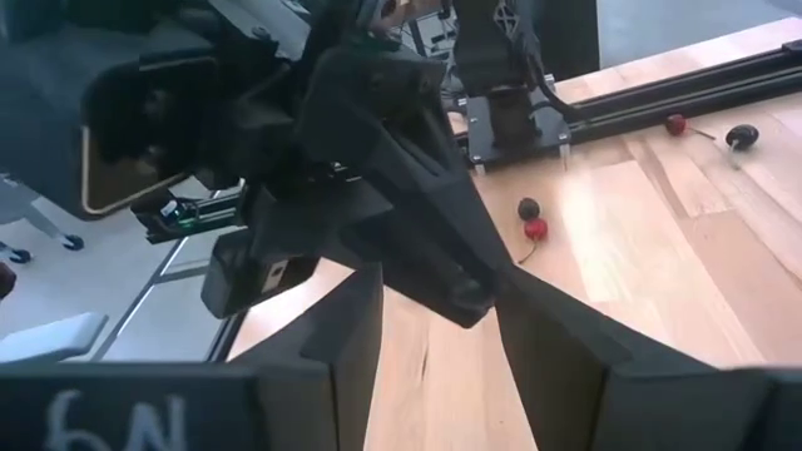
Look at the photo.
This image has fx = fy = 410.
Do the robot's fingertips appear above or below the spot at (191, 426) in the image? Above.
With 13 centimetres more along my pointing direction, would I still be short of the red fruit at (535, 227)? Yes.
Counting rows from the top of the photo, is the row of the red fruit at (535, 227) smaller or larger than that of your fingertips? Smaller.
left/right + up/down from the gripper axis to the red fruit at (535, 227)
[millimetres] Right: 127 millimetres / down: 94 millimetres.
